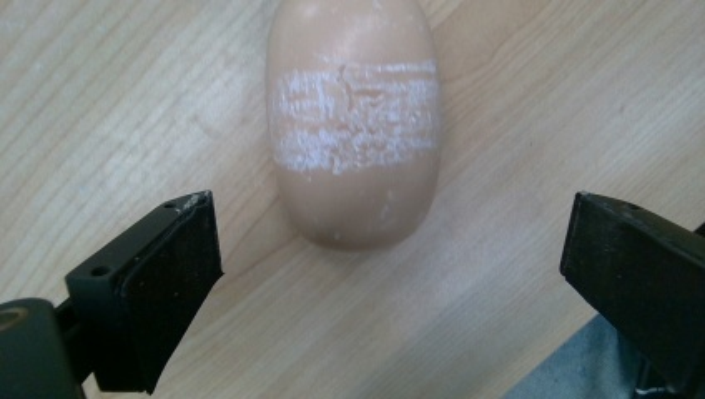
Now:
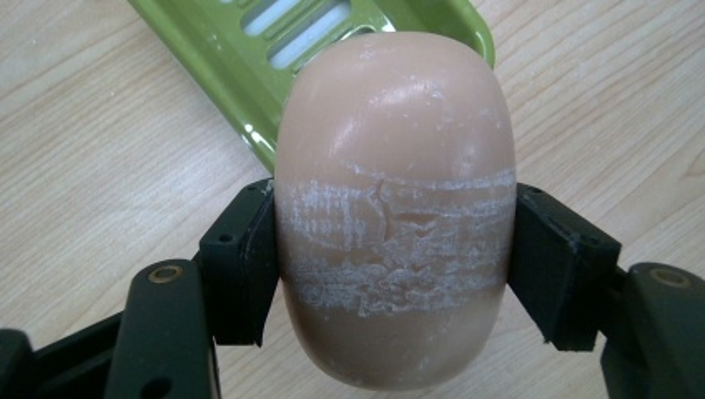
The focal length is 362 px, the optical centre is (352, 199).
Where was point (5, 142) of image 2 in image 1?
out of view
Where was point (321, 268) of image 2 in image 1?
moved
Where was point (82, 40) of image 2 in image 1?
out of view
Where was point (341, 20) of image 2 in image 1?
out of view
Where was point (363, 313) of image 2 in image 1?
moved
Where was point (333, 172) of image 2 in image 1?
moved
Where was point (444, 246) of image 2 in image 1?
moved
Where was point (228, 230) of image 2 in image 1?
on the gripper
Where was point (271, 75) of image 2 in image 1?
out of view
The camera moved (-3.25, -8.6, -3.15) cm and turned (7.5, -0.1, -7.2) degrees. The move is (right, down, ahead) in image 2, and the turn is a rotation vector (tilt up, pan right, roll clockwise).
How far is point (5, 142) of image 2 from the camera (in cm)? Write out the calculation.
In image 1: out of view, so can't triangulate
Estimated depth ≈ 15.7 cm
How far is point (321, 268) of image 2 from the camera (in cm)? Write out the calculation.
In image 1: it moved, so can't triangulate
Estimated depth ≈ 7.3 cm
